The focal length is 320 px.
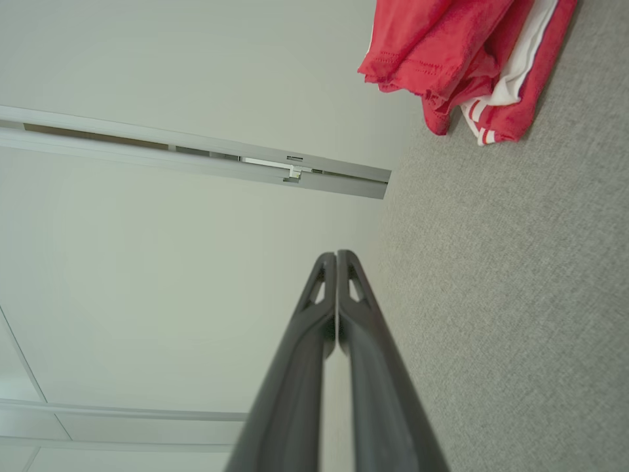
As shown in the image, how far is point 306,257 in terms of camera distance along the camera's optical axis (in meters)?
0.87

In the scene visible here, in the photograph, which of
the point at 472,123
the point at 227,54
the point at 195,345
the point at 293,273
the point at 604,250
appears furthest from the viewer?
the point at 195,345

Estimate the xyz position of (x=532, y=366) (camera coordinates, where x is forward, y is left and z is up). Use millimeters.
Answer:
(166, -116, -70)

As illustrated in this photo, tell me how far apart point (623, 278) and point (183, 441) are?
1.56m

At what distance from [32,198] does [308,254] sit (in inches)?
26.50

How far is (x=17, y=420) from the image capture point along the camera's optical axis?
49.41 inches

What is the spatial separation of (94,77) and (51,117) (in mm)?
134

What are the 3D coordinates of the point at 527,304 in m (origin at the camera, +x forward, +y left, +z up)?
(0.173, -0.118, -0.038)

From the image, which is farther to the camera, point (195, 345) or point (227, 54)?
point (195, 345)

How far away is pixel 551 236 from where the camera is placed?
0.16 meters

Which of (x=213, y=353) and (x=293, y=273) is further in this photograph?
(x=213, y=353)

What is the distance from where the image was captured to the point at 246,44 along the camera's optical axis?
60.8cm

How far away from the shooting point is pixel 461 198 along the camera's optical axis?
245 millimetres

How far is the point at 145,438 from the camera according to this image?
130.0 centimetres

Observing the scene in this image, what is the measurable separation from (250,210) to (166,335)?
53.0 centimetres

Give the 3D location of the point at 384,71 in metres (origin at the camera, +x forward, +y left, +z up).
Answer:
(0.237, -0.053, 0.122)

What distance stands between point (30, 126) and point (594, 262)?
0.93 meters

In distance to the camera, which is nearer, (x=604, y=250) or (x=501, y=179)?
(x=604, y=250)

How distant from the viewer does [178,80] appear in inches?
25.24

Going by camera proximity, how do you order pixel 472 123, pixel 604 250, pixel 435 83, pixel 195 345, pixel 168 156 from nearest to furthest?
pixel 604 250
pixel 435 83
pixel 472 123
pixel 168 156
pixel 195 345

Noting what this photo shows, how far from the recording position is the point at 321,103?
668 mm

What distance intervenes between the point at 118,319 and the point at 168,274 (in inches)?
9.85

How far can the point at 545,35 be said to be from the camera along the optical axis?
0.542 ft
